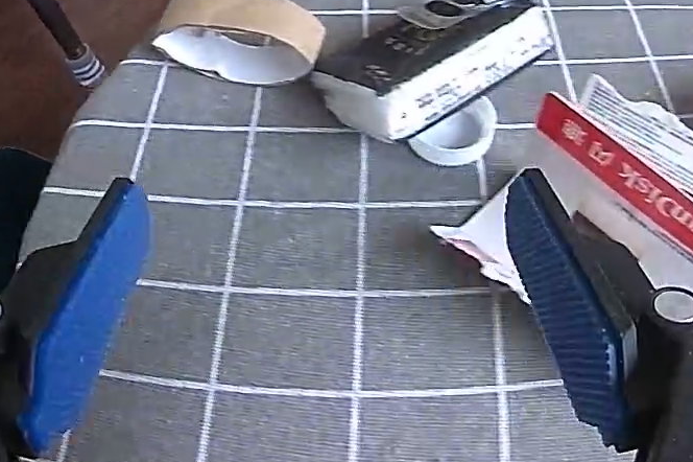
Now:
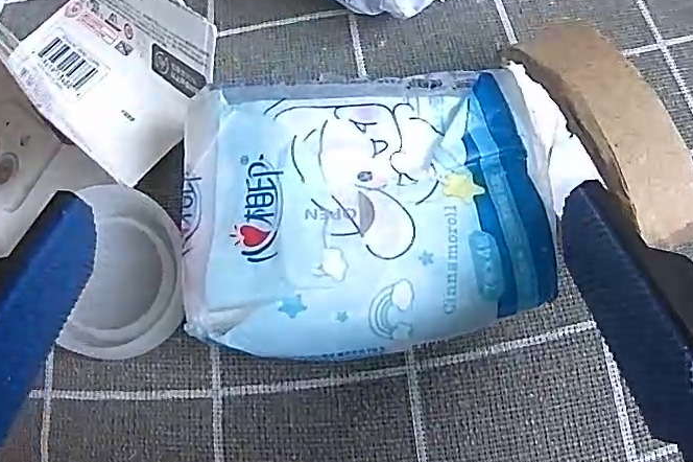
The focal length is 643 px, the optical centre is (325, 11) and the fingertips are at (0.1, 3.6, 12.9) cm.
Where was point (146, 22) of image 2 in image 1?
[679, 171]
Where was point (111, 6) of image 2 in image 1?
[633, 152]
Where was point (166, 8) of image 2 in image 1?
out of view
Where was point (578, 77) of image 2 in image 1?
out of view
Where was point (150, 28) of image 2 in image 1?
[682, 176]
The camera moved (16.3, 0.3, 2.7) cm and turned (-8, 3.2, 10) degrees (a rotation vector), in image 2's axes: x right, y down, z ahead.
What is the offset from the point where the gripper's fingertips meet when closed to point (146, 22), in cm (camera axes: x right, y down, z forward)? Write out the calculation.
In image 1: (679, 171)
Lens distortion: too large to triangulate
Depth by eye: about 17.3 cm
Right of the camera: about -5.0 cm
Down from the camera: about 0.3 cm
From the fingertips = (right, down, depth) - fingertips = (-5.0, 0.3, 17.3) - (0.1, 3.6, 12.9) = (-5.1, -3.3, 4.4) cm
Would the fingertips close on that exact spot? no
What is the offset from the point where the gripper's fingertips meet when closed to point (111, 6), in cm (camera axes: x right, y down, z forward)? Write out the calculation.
In image 1: (633, 152)
Lens distortion: too large to triangulate
Depth by eye: about 18.5 cm
Right of the camera: about -6.4 cm
Down from the camera: about -0.2 cm
From the fingertips = (right, down, depth) - fingertips = (-6.4, -0.2, 18.5) - (0.1, 3.6, 12.9) = (-6.5, -3.8, 5.6) cm
Would the fingertips close on that exact spot? no
